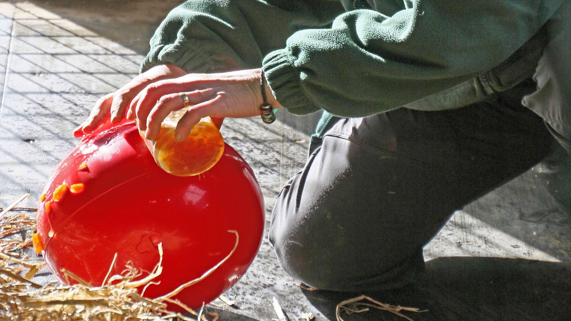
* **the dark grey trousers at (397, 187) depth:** 1.5 m
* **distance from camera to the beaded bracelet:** 1.3 m
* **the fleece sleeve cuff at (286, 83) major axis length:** 0.1 m
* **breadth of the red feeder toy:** 0.3 m
